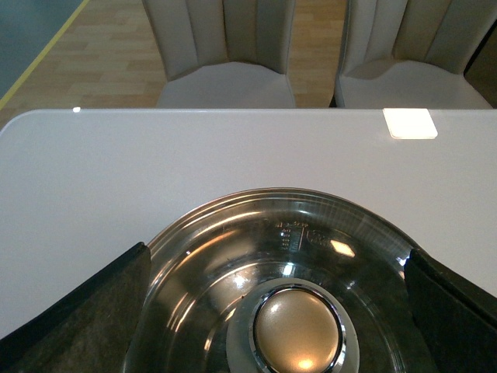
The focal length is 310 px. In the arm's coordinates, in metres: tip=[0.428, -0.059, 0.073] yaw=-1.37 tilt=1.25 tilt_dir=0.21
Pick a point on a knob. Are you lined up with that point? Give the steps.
Knob: pixel (299, 330)
Where the gripper would land, going straight down: (266, 320)
Gap right in the image ≈ 0.015 m
Gap up in the image ≈ -0.005 m
Image right, in the arm's axes = (cos(yaw), sin(yaw)) = (cos(-1.37), sin(-1.37)) = (0.199, -0.980)
Image up, in the arm's axes = (-sin(yaw), cos(yaw)) = (0.980, 0.199)
Move = gap right × image right + gap up × image up = 0.015 × (0.199, -0.980) + (-0.005) × (0.980, 0.199) = (-0.002, -0.016) m
Target = tip + move = (0.428, -0.059) + (-0.002, -0.016) = (0.426, -0.075) m
Length of the move = √((-0.002)² + (-0.016)²) = 0.016 m
Lined up (within 0.02 m)? 0.016 < 0.02, so yes
